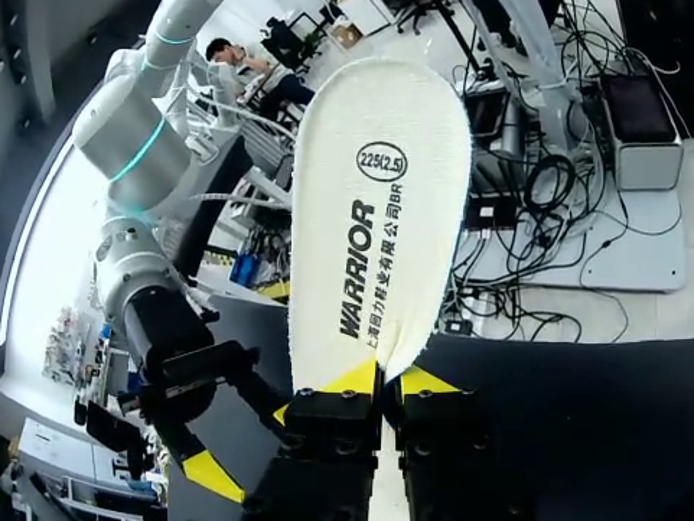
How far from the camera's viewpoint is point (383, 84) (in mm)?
88

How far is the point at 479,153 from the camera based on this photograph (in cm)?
83.9

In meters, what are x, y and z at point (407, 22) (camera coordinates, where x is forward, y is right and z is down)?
(2.632, 0.579, -2.697)

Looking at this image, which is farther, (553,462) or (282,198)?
(282,198)

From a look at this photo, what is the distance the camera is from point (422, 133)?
0.087 m

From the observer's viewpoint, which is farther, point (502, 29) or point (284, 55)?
point (284, 55)

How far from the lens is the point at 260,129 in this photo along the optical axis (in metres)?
1.738

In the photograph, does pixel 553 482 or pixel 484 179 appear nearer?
pixel 553 482

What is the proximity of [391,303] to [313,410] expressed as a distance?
4.6 centimetres

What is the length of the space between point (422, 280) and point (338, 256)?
33 mm

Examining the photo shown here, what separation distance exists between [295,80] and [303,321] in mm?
2741

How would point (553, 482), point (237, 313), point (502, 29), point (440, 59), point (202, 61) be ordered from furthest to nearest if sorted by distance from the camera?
point (440, 59) → point (502, 29) → point (202, 61) → point (237, 313) → point (553, 482)

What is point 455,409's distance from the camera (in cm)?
8.1

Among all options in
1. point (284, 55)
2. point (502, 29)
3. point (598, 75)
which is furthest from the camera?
point (284, 55)

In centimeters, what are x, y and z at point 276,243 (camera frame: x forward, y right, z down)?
(192.5, -45.6, -10.9)

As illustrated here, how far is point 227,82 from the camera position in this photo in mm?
1365

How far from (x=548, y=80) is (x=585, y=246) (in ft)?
1.679

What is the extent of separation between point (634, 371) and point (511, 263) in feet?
2.697

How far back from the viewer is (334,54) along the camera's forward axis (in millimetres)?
3808

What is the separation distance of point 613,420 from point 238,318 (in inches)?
19.66

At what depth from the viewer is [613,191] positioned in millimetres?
675

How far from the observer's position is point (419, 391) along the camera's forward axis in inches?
3.68

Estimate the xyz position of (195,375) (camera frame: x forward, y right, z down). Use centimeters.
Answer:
(19.9, -11.7, 8.6)
